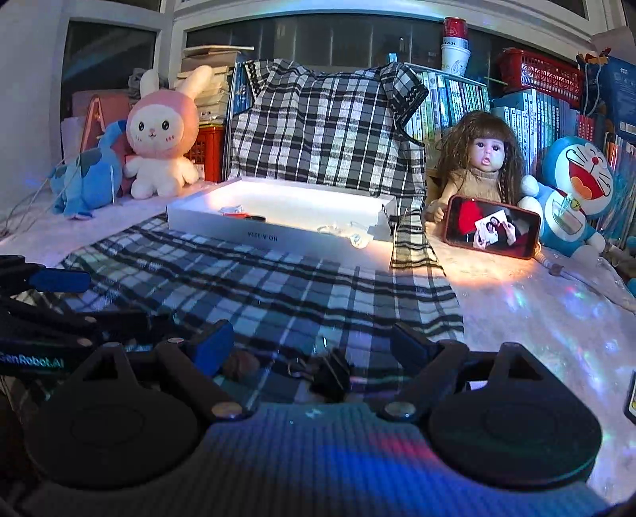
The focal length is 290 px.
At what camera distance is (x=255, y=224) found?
342mm

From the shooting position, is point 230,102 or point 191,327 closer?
point 191,327

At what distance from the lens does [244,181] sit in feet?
1.85

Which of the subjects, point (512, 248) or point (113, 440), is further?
point (512, 248)

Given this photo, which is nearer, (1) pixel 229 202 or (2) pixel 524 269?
(2) pixel 524 269

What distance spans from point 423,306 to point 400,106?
1.244ft

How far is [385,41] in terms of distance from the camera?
704 mm

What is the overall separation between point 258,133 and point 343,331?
475 mm

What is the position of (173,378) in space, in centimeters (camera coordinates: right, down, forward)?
(-3.7, 3.3, 6.7)

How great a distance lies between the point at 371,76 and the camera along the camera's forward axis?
552 millimetres

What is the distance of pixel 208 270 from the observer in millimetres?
296

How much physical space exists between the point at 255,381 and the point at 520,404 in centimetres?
15.9

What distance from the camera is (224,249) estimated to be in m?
0.34

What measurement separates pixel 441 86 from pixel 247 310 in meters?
0.61

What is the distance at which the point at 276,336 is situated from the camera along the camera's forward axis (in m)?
0.22

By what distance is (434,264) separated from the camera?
1.080 feet

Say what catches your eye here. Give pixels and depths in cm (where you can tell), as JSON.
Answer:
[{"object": "red basket", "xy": [541, 76]}, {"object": "phone", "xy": [493, 227], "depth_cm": 40.2}]

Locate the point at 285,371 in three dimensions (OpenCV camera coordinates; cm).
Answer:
(-1.9, 7.9, 18.6)
